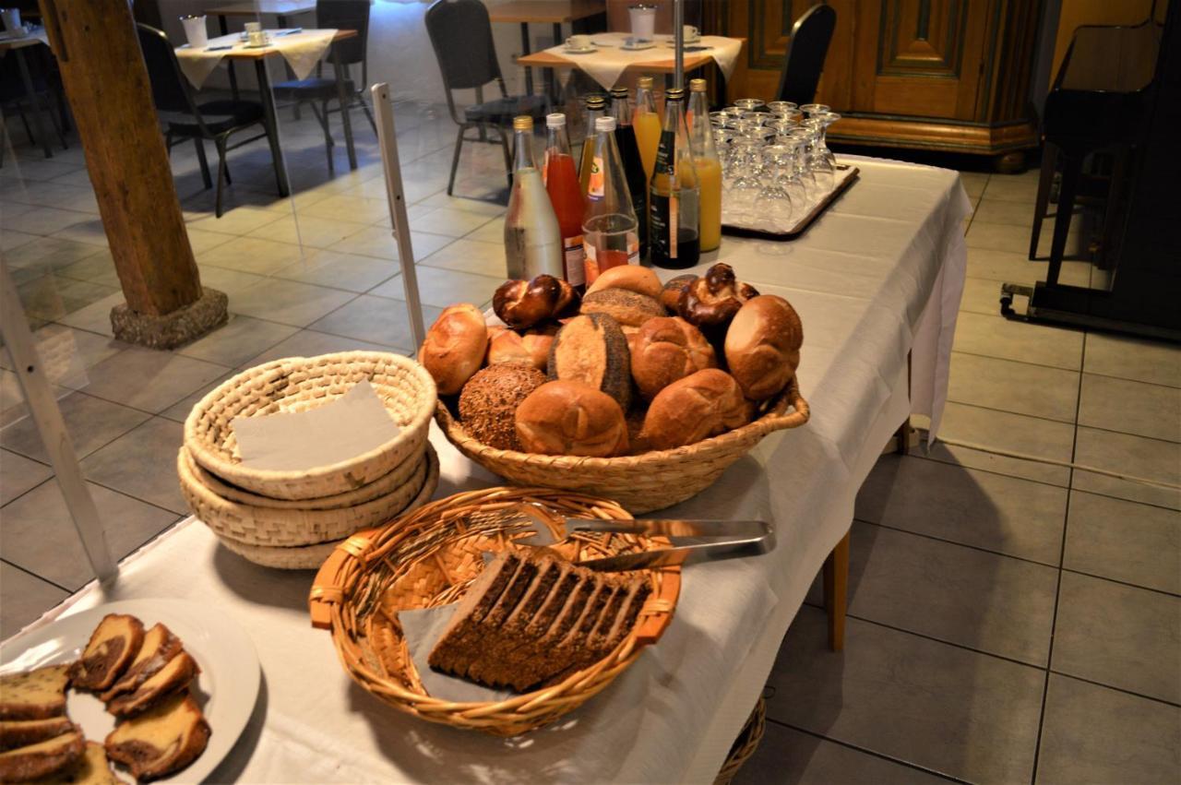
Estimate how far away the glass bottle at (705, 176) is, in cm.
149.9
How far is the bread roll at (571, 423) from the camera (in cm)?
86.3
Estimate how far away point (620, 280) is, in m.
1.142
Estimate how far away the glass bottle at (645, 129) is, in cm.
151.7
